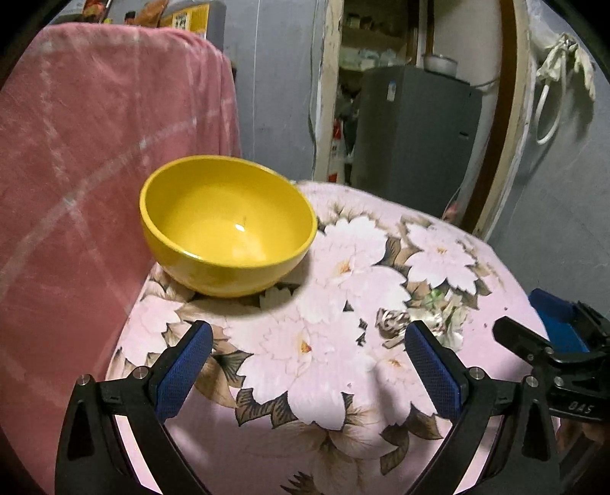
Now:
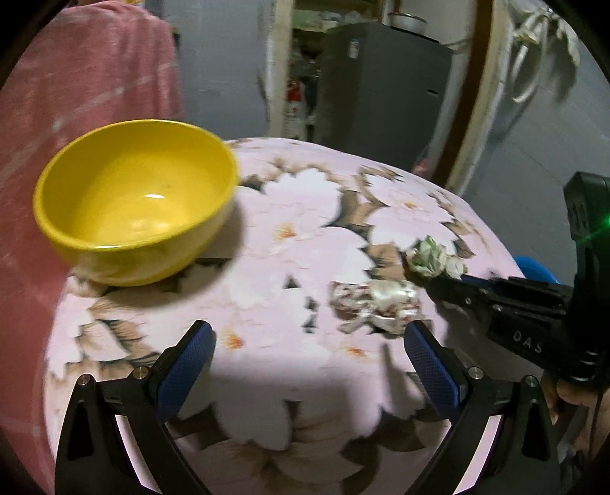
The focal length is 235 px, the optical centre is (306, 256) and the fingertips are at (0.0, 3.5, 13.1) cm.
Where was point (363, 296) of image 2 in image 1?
[403, 319]
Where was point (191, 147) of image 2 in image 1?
[270, 189]
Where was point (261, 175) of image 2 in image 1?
[322, 218]
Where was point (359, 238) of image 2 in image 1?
[400, 276]
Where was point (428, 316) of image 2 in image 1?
[450, 339]
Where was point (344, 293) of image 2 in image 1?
[389, 317]
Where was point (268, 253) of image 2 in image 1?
[330, 282]
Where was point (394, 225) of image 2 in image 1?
[428, 266]
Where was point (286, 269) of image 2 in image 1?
[343, 296]
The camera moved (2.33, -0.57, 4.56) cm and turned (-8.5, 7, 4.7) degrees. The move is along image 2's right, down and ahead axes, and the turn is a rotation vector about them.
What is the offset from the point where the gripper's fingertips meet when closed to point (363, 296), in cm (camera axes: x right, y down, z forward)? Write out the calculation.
Match in image 1: (403, 319)
Lens distortion: too large to triangulate
Depth by eye ~ 13.1 cm
Right of the camera = (x - centre x) * depth / focal length = (363 - 306) * 13.1 / 235 = 3.2 cm
Down from the camera = (y - centre y) * depth / focal length = (296 - 256) * 13.1 / 235 = 2.2 cm
From the fingertips = (right, down, depth) - fingertips = (3.2, 2.2, 13.1) - (0.0, 3.5, 13.1) = (3.2, -1.3, 0.0) cm
If I closed now, would that point be between the fingertips? maybe
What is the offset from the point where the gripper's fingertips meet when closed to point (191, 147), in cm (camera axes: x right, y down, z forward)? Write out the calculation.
Match in image 1: (270, 189)
Lens distortion: too large to triangulate
Depth by eye ~ 15.7 cm
Right of the camera ~ -9.2 cm
Down from the camera ~ -8.8 cm
From the fingertips = (right, down, depth) - fingertips = (-9.2, -8.8, 15.7) - (0.0, 3.5, 13.1) = (-9.2, -12.3, 2.6) cm
If I closed now, would that point be between the fingertips? no
